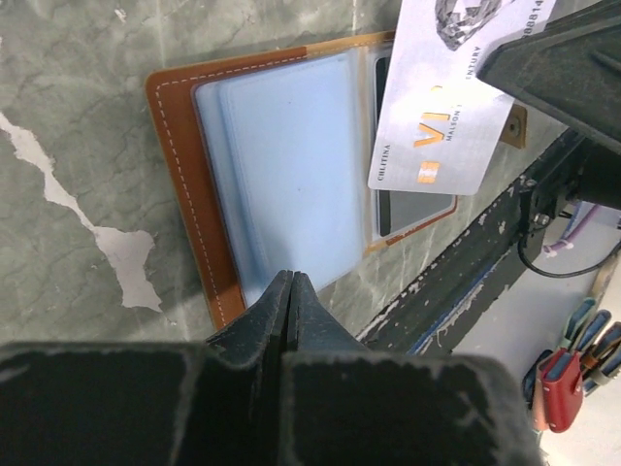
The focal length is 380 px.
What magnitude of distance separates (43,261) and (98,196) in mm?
24

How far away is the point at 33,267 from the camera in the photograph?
0.358 ft

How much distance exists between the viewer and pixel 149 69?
0.110 m

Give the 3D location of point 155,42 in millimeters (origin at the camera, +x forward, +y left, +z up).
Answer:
(109, 45, 56)

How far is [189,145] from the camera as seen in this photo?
0.119 m

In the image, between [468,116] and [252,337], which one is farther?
[468,116]

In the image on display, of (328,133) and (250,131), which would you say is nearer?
(250,131)

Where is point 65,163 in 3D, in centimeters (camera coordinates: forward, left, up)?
(10.5, 6.8, 2.0)

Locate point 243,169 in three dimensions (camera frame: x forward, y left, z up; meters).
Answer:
(0.130, 0.023, 0.023)

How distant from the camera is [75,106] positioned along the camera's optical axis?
102mm

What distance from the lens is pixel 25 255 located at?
10.7 cm

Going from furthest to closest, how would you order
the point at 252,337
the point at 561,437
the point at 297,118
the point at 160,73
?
the point at 561,437
the point at 297,118
the point at 160,73
the point at 252,337

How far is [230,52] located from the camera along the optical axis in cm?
12.4

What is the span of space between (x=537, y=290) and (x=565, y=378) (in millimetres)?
184

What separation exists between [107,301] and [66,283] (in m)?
0.014

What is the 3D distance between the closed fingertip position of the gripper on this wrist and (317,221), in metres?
0.027

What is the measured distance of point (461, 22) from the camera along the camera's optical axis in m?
0.137

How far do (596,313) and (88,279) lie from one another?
2.523 feet

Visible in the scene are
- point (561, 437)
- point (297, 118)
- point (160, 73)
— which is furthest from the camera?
point (561, 437)

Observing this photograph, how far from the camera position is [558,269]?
471 millimetres

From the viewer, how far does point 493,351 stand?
0.415 m

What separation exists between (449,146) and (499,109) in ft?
0.078

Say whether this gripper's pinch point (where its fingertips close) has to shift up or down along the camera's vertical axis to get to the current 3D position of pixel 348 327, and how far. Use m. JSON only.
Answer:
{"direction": "down", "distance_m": 0.035}

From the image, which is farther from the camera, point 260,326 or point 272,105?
point 272,105

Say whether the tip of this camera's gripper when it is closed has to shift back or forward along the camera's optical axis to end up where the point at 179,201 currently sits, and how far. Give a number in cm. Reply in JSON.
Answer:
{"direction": "back", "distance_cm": 2.5}

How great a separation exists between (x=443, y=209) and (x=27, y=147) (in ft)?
0.643

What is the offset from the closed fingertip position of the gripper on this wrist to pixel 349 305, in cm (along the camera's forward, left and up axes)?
(6.6, -2.2, -2.1)
